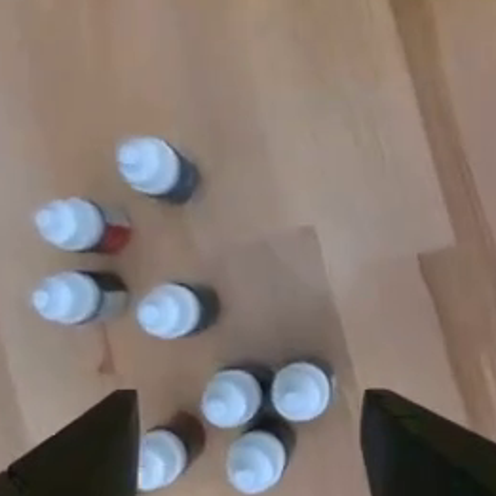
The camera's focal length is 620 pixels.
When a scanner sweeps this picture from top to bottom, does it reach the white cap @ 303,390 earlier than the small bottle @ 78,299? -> no
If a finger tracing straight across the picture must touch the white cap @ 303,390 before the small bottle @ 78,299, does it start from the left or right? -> right
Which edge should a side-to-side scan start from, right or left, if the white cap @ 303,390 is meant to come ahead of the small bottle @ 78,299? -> right
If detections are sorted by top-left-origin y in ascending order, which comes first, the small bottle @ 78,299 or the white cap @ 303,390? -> the small bottle
